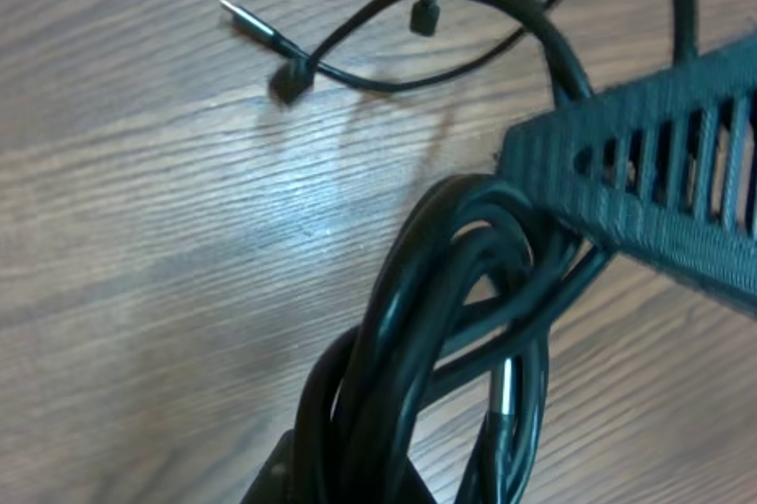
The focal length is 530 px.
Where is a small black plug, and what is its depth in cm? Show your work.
Location: (293, 78)
Edge pixels: (276, 97), (306, 67)
Apparent size = sqrt((306 - 276)**2 + (97 - 67)**2) = 42 px
Actual size ~ 2.3 cm
Distance from the camera = focal length * actual size / apparent size = 530 * 2.3 / 42 = 29.0 cm
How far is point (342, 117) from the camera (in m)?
0.28
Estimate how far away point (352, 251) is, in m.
0.28
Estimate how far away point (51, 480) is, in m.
0.25
